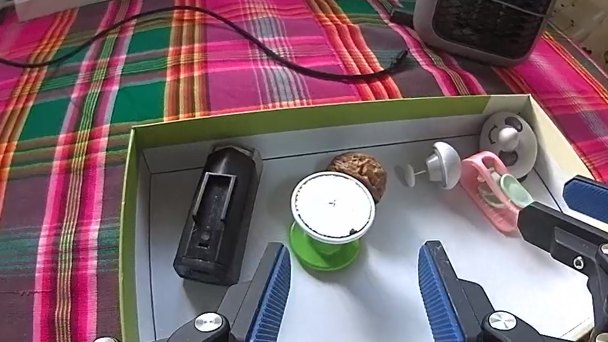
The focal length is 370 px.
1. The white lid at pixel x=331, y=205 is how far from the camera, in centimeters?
approx. 15 centimeters
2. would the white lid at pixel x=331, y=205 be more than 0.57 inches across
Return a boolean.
true
